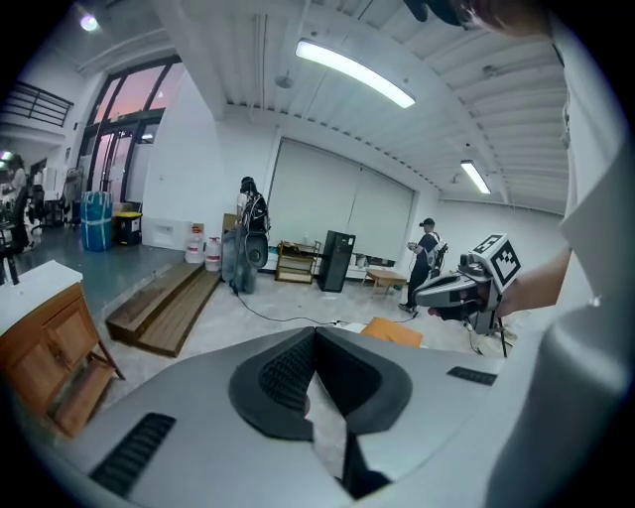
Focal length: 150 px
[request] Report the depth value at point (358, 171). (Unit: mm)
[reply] That's 2930 mm.
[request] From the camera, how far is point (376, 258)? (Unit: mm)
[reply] Approximately 3685 mm.
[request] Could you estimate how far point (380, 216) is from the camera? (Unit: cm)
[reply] I'd say 335.6 cm.
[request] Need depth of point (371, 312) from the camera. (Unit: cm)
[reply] It's roughly 217.6 cm from the lens.
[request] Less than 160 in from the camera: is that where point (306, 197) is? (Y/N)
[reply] Y
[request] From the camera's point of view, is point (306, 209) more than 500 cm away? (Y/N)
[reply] N
